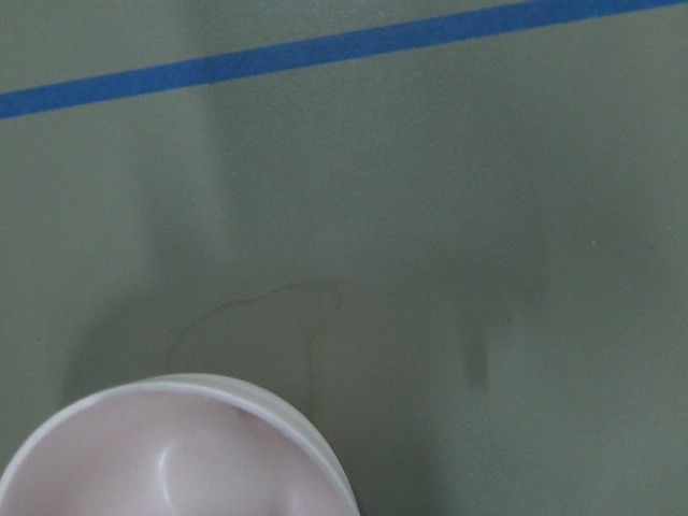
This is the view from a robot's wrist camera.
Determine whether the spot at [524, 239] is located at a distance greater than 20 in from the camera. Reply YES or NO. NO
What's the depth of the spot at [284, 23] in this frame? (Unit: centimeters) ~19.4 cm
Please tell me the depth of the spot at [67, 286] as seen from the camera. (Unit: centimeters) ~20.7 cm
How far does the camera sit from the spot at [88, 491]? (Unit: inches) ~7.0 in
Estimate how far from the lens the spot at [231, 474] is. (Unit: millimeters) ~200 mm
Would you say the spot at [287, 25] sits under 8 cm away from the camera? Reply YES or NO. NO
